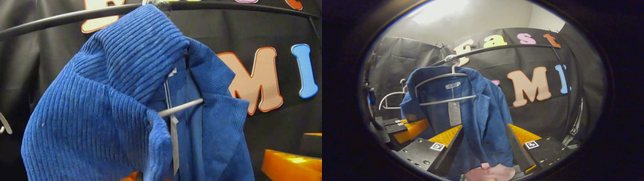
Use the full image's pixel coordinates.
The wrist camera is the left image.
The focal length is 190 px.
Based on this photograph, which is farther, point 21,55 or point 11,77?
point 21,55

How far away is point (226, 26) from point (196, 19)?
0.125m

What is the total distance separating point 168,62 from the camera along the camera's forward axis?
12.0cm

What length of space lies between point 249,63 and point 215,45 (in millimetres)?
155

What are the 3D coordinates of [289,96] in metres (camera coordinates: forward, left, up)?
(0.636, -0.547, -0.031)

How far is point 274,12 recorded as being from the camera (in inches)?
11.83

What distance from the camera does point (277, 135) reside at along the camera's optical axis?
615 mm

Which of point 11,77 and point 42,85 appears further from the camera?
point 42,85

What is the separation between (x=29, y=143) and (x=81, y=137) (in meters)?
0.038

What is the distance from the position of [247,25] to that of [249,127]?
1.525 feet

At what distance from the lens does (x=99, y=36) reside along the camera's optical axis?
12.6 centimetres

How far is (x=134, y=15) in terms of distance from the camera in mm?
133

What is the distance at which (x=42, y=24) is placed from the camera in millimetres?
201

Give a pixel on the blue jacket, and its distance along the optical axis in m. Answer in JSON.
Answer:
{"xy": [106, 119], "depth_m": 0.118}

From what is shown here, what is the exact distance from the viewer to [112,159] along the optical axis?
12.1 cm

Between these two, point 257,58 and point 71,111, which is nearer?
point 71,111

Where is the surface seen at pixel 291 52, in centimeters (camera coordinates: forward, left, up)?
(66.0, -59.6, 18.7)

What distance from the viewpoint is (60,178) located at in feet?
0.316
